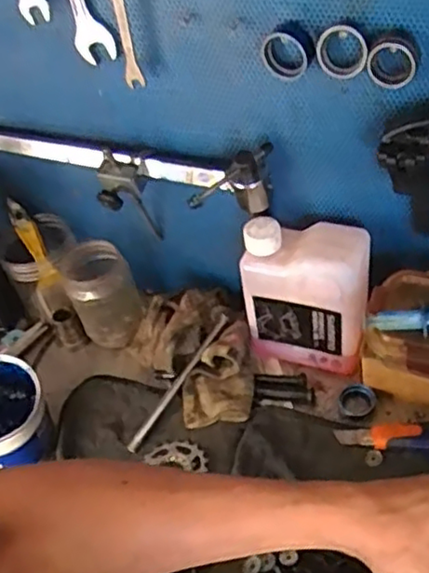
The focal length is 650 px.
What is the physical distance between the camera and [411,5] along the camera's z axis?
0.486 metres

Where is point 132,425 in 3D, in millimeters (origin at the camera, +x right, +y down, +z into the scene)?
(-89, 152, 724)

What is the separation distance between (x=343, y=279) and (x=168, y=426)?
0.814 feet

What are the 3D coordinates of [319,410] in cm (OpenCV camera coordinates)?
(11.2, 13.2, 68.8)

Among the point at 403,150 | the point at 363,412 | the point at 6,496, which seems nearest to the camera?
the point at 6,496

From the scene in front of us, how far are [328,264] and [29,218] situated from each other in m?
0.386

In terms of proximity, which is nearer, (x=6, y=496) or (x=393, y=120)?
(x=6, y=496)

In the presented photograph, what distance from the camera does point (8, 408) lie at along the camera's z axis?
707 millimetres

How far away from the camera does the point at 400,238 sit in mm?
632

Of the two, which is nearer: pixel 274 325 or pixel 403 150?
pixel 403 150

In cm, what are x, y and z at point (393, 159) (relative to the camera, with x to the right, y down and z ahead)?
(14.7, -10.4, 53.1)

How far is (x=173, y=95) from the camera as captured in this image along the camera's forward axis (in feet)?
2.073

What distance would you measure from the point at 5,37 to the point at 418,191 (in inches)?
16.28

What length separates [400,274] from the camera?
62.7 centimetres

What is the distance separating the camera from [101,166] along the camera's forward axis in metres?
0.674

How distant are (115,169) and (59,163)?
0.078 metres

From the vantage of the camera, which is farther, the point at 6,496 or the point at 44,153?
the point at 44,153

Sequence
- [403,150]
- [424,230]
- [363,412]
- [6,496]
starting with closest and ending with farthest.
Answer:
1. [6,496]
2. [403,150]
3. [424,230]
4. [363,412]

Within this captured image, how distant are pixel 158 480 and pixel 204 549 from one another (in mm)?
51

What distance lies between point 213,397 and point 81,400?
0.152 m

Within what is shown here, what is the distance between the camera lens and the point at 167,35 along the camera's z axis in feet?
1.932

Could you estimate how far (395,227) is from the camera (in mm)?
627

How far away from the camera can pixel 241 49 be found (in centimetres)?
55.9
